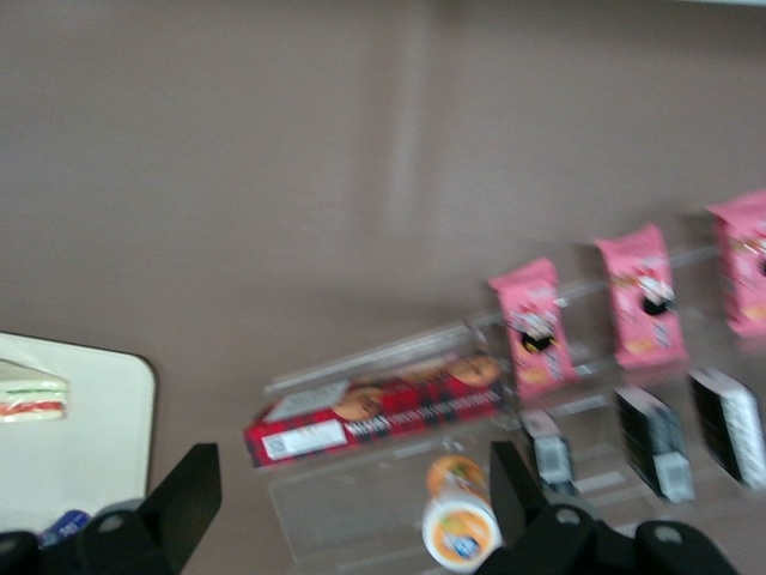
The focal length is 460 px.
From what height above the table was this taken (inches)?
19.8
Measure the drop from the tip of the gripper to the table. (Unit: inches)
14.0
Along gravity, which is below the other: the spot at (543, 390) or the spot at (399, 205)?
spot at (399, 205)
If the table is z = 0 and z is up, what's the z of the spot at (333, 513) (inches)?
0.8
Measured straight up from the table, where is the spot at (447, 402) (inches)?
4.4
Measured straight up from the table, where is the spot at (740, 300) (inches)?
2.4
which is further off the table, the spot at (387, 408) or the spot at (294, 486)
spot at (387, 408)
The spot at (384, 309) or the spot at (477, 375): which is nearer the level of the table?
spot at (384, 309)
